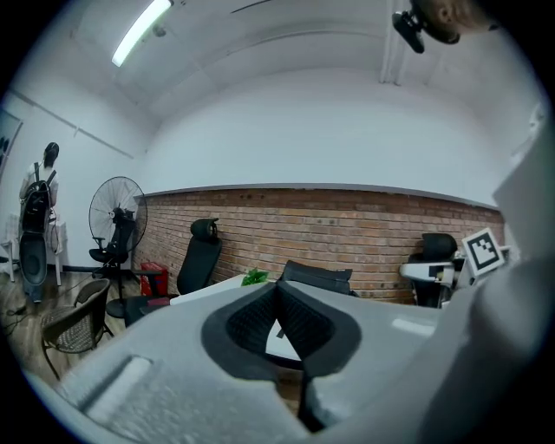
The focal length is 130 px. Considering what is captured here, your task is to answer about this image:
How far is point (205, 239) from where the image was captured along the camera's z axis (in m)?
0.888

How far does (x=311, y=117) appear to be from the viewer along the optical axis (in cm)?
87.2

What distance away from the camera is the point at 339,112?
81.9 cm

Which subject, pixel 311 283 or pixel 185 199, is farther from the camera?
pixel 185 199

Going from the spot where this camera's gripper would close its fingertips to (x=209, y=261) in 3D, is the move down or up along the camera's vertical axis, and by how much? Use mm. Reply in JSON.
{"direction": "down", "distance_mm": 219}

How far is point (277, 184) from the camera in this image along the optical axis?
34.51 inches

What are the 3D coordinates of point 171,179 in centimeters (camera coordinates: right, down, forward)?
(-120.3, -46.4, 122.9)

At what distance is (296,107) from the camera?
0.931m

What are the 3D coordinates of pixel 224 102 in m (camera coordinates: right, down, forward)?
(-0.640, -1.432, 1.224)

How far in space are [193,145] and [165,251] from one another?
50.49 inches

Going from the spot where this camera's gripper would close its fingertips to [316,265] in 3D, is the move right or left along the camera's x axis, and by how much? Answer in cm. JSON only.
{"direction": "right", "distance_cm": 25.5}

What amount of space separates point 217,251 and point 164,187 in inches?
47.89

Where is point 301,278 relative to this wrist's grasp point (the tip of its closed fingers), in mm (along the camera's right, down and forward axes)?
(98, 200, 417)

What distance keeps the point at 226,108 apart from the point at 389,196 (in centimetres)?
181.1

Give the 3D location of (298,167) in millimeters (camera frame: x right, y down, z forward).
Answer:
(147, -344, 830)

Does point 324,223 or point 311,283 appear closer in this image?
point 311,283

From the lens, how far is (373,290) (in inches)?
27.18

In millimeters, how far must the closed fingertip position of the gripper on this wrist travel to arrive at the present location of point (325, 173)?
806

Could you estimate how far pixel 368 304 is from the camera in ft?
0.196

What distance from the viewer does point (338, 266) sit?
2.581 ft

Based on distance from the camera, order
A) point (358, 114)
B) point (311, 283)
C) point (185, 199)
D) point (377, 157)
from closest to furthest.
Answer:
1. point (311, 283)
2. point (377, 157)
3. point (358, 114)
4. point (185, 199)

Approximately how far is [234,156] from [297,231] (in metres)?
0.783

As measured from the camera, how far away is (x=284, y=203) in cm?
96.3

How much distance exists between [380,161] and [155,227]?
2449mm

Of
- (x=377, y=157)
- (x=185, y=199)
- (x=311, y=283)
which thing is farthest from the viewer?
(x=185, y=199)

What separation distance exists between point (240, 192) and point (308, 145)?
65.2cm
